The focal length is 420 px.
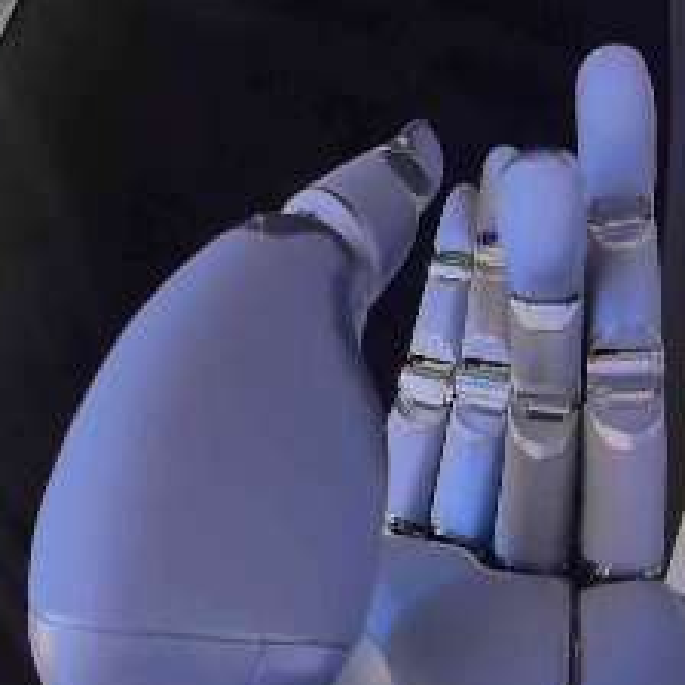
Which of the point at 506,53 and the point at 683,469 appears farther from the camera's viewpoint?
the point at 506,53

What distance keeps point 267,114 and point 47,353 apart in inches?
22.25

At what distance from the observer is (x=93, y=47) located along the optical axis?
30.58 inches

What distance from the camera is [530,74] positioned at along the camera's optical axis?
1.887ft

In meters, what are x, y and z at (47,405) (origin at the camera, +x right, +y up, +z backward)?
(-0.573, -0.109, -0.700)

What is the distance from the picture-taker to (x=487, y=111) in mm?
585

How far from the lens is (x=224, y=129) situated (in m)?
0.673

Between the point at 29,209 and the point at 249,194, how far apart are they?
561 mm

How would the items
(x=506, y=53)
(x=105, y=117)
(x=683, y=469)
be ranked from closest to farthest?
1. (x=683, y=469)
2. (x=506, y=53)
3. (x=105, y=117)

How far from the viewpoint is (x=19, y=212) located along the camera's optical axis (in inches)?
30.20

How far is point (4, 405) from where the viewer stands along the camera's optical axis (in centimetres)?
72.5

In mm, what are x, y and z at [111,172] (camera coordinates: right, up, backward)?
(-452, 257, -717)

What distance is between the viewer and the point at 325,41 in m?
0.652

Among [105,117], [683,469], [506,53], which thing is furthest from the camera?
[105,117]

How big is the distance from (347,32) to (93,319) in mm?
616

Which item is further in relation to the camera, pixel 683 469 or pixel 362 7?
pixel 362 7

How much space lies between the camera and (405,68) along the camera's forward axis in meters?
0.618

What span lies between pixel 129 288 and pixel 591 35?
87.8cm

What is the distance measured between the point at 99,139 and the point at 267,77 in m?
0.378

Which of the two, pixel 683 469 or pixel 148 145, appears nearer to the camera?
pixel 683 469

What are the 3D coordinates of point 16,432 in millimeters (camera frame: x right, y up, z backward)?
(-671, -164, -712)

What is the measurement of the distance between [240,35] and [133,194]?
1.028 ft

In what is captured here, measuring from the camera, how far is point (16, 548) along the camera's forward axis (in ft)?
2.277
